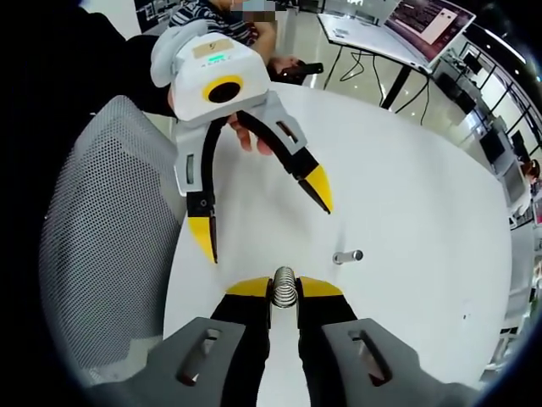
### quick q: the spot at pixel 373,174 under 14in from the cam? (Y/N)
Y

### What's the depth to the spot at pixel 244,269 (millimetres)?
I'd say 208mm.

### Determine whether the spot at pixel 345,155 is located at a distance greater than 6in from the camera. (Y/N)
Y

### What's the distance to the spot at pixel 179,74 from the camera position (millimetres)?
It's 77mm away.

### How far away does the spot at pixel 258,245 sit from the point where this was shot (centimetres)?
I'd say 22.1cm.

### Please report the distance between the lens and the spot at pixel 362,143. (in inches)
Maybe 11.6in.

